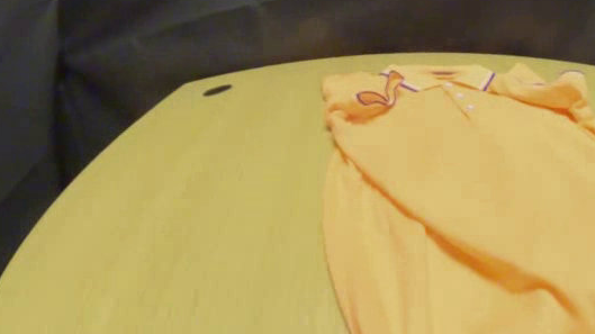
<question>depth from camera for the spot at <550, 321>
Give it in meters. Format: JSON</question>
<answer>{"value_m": 0.135}</answer>
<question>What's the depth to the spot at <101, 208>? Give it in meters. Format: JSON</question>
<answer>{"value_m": 0.378}</answer>
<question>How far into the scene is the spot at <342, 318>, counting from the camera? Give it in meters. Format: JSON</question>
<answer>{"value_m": 0.179}</answer>
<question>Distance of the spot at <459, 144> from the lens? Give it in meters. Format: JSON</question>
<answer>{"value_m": 0.325}</answer>
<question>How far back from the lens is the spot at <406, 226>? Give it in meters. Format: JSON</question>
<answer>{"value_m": 0.235}</answer>
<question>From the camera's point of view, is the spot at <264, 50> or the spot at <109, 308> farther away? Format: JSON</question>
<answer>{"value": "spot at <264, 50>"}</answer>
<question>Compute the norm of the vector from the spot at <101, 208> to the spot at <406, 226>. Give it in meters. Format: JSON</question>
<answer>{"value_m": 0.339}</answer>
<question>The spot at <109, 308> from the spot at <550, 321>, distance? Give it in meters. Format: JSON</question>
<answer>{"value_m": 0.297}</answer>
